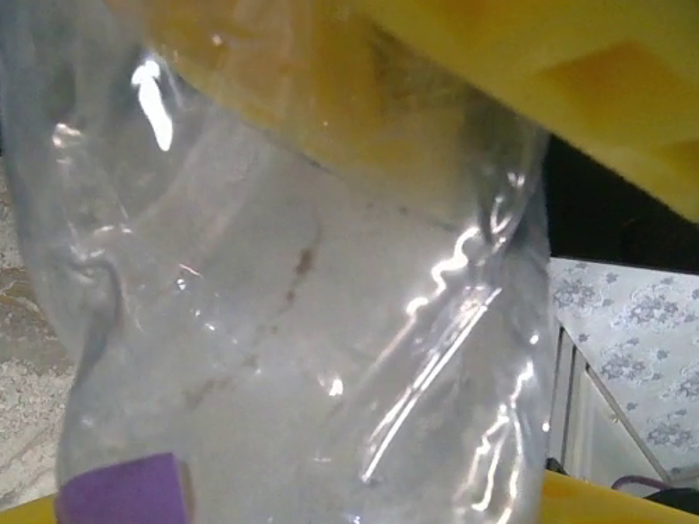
<question>How far from the point at 7,137 is the point at 589,350? Report lengths in inches.</question>
<answer>25.6</answer>
<question>So how far away from us is the point at 31,472 in this picture? Report lengths in inches.</question>
<answer>7.9</answer>
<question>Of the point at 589,350 and the point at 52,330, which lies nearer to the camera?</question>
<answer>point at 52,330</answer>
<question>Which is closer: the point at 28,491, the point at 565,319?</question>
<answer>point at 28,491</answer>
<question>Compare the point at 7,137 with the point at 599,393: which one is closer to the camera?</question>
<answer>point at 7,137</answer>
<question>From the point at 28,491, how far is the point at 52,330? Report lengths in inches.</question>
<answer>2.6</answer>
